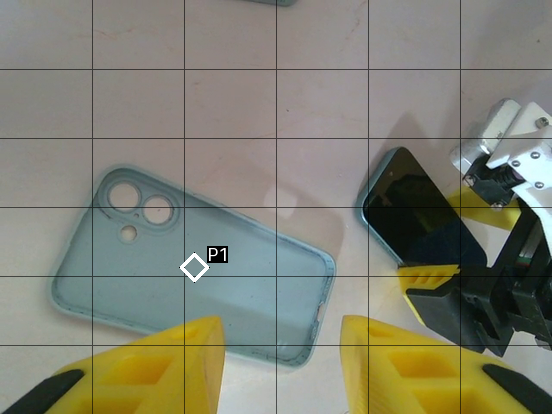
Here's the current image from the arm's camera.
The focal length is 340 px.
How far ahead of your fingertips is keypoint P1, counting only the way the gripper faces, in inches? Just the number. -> 3.3
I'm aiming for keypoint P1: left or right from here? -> left
